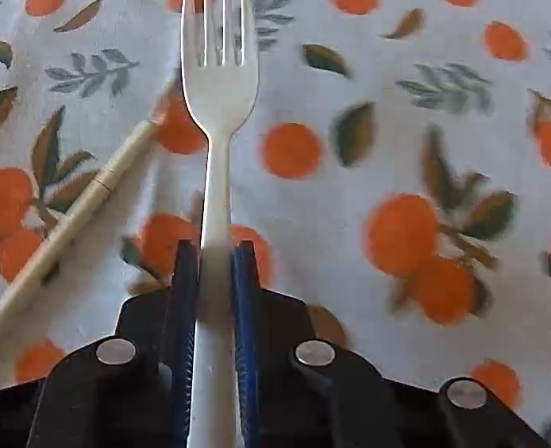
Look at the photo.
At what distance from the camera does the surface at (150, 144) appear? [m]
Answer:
~0.161 meters.
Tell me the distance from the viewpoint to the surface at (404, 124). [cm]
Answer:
~16.5 centimeters.
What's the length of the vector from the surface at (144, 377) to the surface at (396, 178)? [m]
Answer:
~0.109 meters.
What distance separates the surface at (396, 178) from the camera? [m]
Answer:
~0.158 meters.
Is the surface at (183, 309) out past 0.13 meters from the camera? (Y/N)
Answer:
N.
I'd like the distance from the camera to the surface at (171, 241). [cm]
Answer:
~15.1 centimeters.
